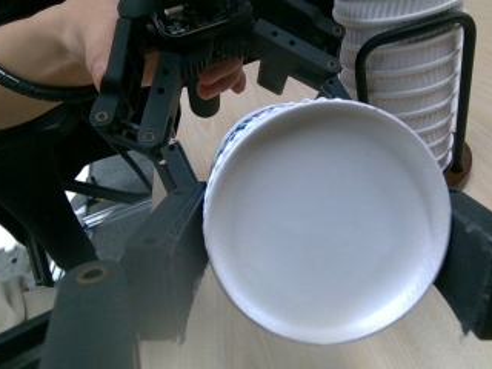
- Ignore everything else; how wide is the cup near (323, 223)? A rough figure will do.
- roughly 58 mm
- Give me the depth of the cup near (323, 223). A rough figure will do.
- roughly 81 mm
